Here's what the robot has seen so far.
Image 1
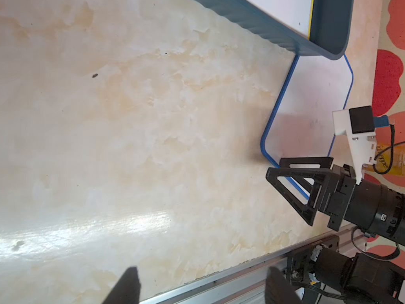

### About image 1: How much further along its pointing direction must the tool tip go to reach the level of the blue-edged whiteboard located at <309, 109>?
38.7 centimetres

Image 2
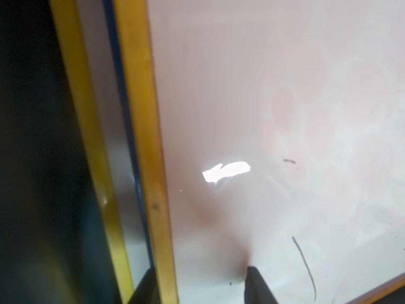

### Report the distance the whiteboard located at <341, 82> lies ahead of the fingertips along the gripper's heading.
0.9 centimetres

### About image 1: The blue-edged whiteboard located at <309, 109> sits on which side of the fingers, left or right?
Right

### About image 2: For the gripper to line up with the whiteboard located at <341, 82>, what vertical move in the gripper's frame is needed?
6.6 centimetres up

